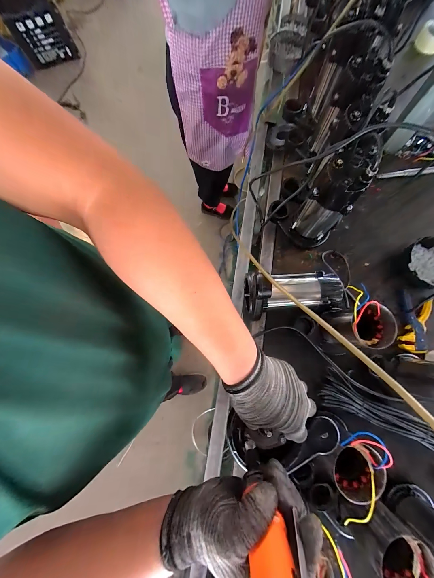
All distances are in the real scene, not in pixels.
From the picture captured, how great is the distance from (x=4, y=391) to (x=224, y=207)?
142.7 centimetres

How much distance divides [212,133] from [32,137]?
2.815 feet

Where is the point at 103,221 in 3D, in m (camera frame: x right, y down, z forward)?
(-0.096, -0.058, 0.204)

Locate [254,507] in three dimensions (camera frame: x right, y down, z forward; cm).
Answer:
(3.5, 19.6, 19.7)

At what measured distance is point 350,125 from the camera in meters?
0.43

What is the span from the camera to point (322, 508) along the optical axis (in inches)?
18.36

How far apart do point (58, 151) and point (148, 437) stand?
134.8cm

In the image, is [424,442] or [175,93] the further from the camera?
[175,93]

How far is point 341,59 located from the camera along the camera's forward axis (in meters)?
0.52

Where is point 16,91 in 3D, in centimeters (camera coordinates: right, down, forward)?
(-13.8, -13.7, 16.9)

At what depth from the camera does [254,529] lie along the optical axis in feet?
0.62

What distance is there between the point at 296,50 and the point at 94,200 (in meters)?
0.98

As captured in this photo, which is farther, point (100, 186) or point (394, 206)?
point (394, 206)

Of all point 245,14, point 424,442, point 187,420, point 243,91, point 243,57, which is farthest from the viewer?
point 187,420

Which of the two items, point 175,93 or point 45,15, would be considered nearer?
point 175,93

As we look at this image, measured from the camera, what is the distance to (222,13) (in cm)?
61.9

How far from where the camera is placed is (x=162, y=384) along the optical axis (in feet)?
1.12

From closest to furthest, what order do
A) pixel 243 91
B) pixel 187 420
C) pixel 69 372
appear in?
pixel 69 372 < pixel 243 91 < pixel 187 420

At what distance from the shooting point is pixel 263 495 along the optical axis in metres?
0.21

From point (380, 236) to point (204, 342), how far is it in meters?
0.68

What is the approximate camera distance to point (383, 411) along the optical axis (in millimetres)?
496

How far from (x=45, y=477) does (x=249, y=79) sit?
1.01 metres

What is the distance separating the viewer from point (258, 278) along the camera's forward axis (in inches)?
18.62
